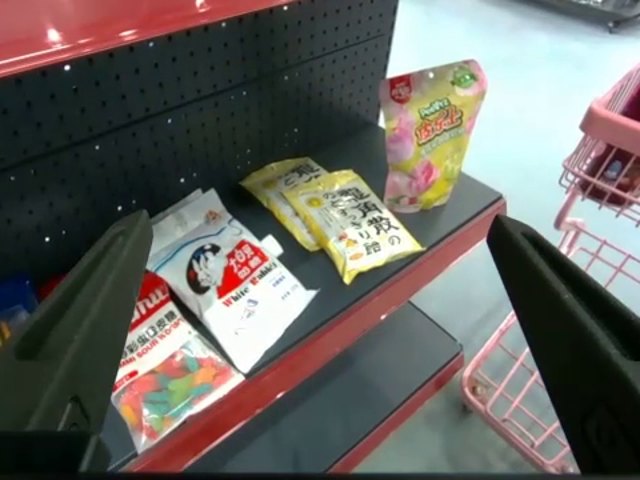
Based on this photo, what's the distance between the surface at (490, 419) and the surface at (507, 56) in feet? 7.5 feet
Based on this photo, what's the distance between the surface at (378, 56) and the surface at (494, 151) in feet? 4.0 feet
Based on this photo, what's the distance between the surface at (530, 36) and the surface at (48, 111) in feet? 9.7 feet
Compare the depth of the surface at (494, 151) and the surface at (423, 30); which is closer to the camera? The surface at (494, 151)
